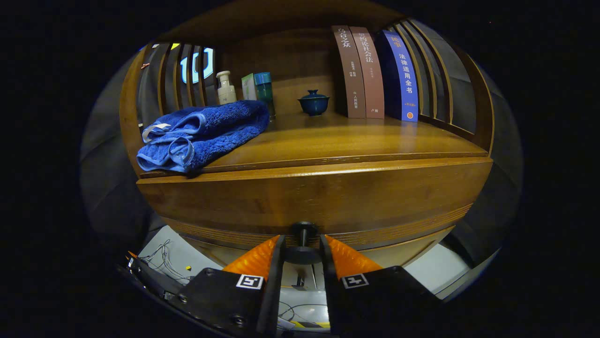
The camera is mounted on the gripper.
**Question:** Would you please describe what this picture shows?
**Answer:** A gripper with orange fingers is in front of a wooden cabinet whose top holds a blue cloth, some bottles or containers, a small dark lidded vessel and several thick books.

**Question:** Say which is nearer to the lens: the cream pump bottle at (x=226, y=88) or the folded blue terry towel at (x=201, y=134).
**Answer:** folded blue terry towel

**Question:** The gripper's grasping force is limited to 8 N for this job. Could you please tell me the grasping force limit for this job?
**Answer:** 8 N

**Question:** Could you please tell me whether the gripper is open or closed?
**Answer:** It is open.

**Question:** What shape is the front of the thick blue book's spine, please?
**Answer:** The spine is a tall, narrow rectangle.

